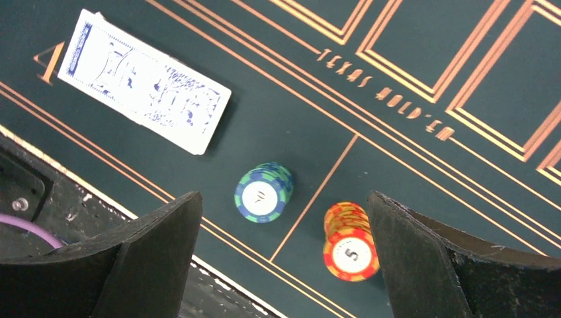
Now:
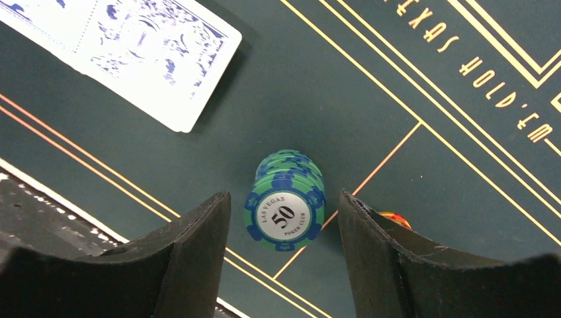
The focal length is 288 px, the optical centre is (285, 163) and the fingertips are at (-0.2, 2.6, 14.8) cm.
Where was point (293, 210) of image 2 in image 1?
[264, 193]
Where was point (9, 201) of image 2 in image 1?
[91, 213]
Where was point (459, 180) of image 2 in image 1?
[394, 173]
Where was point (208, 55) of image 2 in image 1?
[211, 105]
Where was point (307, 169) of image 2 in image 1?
[275, 168]
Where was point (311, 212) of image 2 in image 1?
[276, 193]
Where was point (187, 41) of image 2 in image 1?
[199, 99]
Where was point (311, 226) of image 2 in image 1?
[277, 203]
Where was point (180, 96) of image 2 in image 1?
[196, 131]
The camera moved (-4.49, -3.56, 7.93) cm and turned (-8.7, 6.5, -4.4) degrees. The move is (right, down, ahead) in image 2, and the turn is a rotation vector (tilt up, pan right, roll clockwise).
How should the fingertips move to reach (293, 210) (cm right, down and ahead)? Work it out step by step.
In image 1: (264, 193)
Lens distortion: small
With the camera's turn undone = (264, 193) rotated by (8.7, -6.5, 4.4) degrees = (230, 146)
Shift in y = 146 − 210 = -64 px
Pixels from centre = 146 − 163 = -17 px
Depth = (focal length × move down − pixels from centre × move ahead) ÷ shift = (288 × (-3.56) − (-17) × 7.93) ÷ (-64) = (-1025.28 − (-134.81)) ÷ (-64) = -890.47 ÷ (-64) = 13.9 cm
Right of the camera = (x − centre x) × depth ÷ focal length = (293 − 285) × 13.9 ÷ 288 = 0.4 cm
Down from the camera = (y − centre y) × depth ÷ focal length = (210 − 163) × 13.9 ÷ 288 = 2.3 cm
Offset = (right, down, depth) − fingertips = (0.4, 2.3, 13.9) − (-0.2, 2.6, 14.8) = (0.6, -0.3, -0.9) cm
Is that point where the fingertips would close? yes
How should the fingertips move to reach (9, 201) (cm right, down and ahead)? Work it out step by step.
In image 1: (91, 213)
Lens distortion: small
With the camera's turn undone = (91, 213) rotated by (8.7, -6.5, 4.4) degrees = (40, 154)
Shift in y = 154 − 201 = -47 px
Pixels from centre = 154 − 163 = -9 px
Depth = (focal length × move down − pixels from centre × move ahead) ÷ shift = (288 × (-3.56) − (-9) × 7.93) ÷ (-47) = (-1025.28 − (-71.37)) ÷ (-47) = -953.91 ÷ (-47) = 20.3 cm
Right of the camera ≈ -19.7 cm
Down from the camera ≈ 2.8 cm
Offset = (right, down, depth) − fingertips = (-19.7, 2.8, 20.3) − (-0.2, 2.6, 14.8) = (-19.5, 0.2, 5.5) cm
Is that point where the fingertips would close? no
